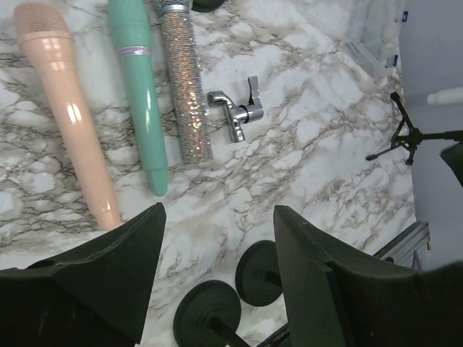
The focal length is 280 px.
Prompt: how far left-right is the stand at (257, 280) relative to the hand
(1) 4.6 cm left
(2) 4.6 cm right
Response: (2) 4.6 cm right

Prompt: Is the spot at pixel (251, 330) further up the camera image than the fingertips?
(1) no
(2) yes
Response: (1) no

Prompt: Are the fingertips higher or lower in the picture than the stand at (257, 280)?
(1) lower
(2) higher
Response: (2) higher

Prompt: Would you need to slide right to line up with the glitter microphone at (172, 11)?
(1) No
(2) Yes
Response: (1) No

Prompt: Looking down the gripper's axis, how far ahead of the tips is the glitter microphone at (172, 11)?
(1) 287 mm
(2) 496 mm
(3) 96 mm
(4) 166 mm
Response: (1) 287 mm

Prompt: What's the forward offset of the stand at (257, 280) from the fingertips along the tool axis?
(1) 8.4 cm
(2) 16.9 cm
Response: (1) 8.4 cm

